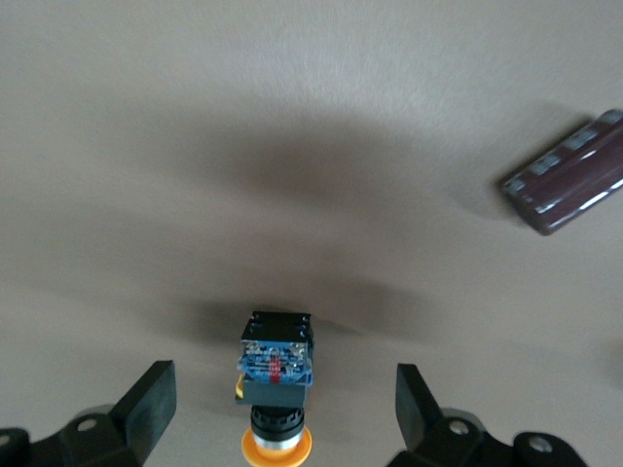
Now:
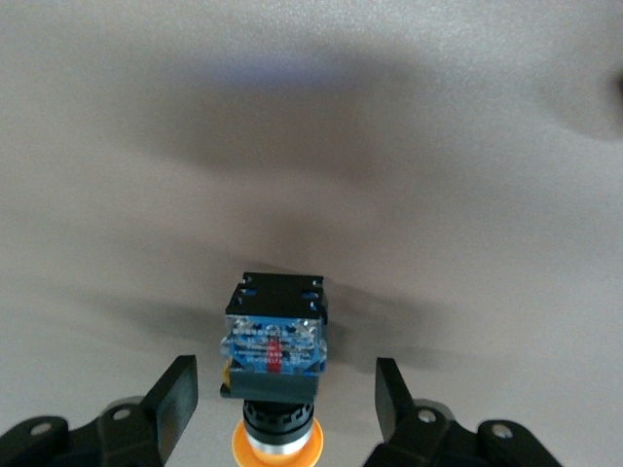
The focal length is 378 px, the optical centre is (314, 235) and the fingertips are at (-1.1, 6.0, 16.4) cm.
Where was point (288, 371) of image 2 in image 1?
[285, 381]
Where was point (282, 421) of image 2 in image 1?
[280, 422]
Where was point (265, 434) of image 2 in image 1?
[267, 433]
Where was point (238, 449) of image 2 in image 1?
[246, 446]
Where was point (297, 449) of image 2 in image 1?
[292, 445]
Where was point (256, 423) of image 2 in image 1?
[260, 424]
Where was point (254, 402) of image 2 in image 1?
[259, 407]
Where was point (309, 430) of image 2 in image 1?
[301, 430]
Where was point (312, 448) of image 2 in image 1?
[303, 446]
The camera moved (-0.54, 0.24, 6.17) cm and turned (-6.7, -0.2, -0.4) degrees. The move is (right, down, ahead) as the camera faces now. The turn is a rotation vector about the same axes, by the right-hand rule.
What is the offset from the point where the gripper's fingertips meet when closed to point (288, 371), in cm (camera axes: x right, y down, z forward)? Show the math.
Same point in image 1: (285, 381)
Lens distortion: small
Without the rotation = (285, 381) rotated by (6.7, 0.2, 0.4) degrees = (287, 332)
Shift in y = 332 - 371 = -39 px
Pixels from centre = 332 - 235 = 97 px
Depth = (focal length × move down - pixels from centre × move ahead) / shift = (378 × 0.24 - 97 × 6.17) / (-39) = (90.72 - 598.49) / (-39) = -507.77 / (-39) = 13.0 cm
Right of the camera = (x - centre x) × depth / focal length = (288 - 314) × 13.0 / 378 = -0.9 cm
Down from the camera = (y - centre y) × depth / focal length = (371 - 235) × 13.0 / 378 = 4.7 cm
From the fingertips = (right, down, depth) - fingertips = (-0.9, 4.7, 13.0) - (-1.1, 6.0, 16.4) = (0.2, -1.3, -3.4) cm
Is that point where the fingertips would close? maybe
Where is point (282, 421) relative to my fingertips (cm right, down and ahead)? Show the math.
Same point in image 1: (280, 422)
Lens distortion: small
Without the rotation = (280, 422) rotated by (6.7, 0.2, 0.4) degrees = (282, 369)
Shift in y = 369 - 421 = -52 px
Pixels from centre = 369 - 235 = 134 px
Depth = (focal length × move down - pixels from centre × move ahead) / shift = (378 × 0.24 - 134 × 6.17) / (-52) = (90.72 - 826.78) / (-52) = -736.06 / (-52) = 14.2 cm
Right of the camera = (x - centre x) × depth / focal length = (282 - 314) × 14.2 / 378 = -1.2 cm
Down from the camera = (y - centre y) × depth / focal length = (421 - 235) × 14.2 / 378 = 7.0 cm
From the fingertips = (right, down, depth) - fingertips = (-1.2, 7.0, 14.2) - (-1.1, 6.0, 16.4) = (-0.1, 1.0, -2.2) cm
Is that point where the fingertips would close? yes
